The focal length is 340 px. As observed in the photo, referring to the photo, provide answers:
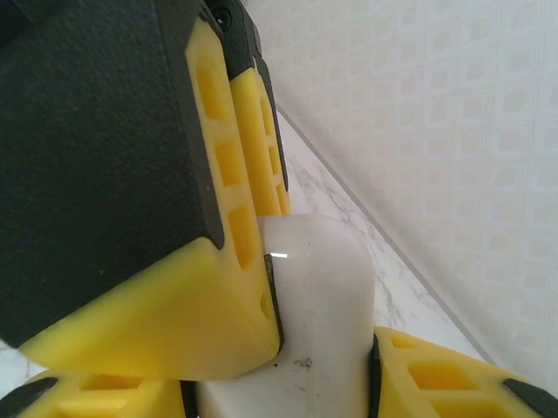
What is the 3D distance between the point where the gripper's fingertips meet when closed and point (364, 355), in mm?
26

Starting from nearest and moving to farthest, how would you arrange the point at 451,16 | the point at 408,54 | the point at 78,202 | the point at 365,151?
the point at 78,202, the point at 451,16, the point at 408,54, the point at 365,151

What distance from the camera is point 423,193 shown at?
1.798 feet

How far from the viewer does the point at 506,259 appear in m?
0.479

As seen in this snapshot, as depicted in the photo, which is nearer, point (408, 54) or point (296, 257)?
point (296, 257)

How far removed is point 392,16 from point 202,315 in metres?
0.581

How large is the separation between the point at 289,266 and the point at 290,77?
0.691 metres

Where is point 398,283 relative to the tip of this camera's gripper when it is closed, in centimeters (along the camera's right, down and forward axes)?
(18.1, 8.0, 43.2)

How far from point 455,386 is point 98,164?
75 millimetres

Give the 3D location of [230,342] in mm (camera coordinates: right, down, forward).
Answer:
(-8, 22, 57)

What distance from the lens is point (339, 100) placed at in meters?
0.623

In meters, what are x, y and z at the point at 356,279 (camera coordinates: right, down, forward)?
(0.016, 0.015, 0.073)

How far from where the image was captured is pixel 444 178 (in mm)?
515

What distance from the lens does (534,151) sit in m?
0.421

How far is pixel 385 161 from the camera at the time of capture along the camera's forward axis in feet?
1.916

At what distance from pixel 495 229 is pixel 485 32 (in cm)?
26.2

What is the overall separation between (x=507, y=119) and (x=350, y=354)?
478mm

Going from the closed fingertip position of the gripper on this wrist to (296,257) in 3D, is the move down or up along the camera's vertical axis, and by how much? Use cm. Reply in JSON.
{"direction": "up", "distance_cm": 2.6}

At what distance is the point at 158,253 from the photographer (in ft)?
0.147

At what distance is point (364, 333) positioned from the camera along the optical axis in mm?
74

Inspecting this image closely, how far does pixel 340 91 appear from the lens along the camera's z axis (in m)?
0.616

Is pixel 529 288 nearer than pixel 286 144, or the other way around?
pixel 529 288

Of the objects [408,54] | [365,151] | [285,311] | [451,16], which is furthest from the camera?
[365,151]

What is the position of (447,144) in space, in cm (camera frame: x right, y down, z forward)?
(24.5, -9.5, 49.7)

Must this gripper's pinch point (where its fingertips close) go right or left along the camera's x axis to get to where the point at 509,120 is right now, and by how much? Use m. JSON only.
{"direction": "right", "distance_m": 0.292}

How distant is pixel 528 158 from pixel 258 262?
0.489 m

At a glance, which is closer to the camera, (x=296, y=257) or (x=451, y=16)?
(x=296, y=257)
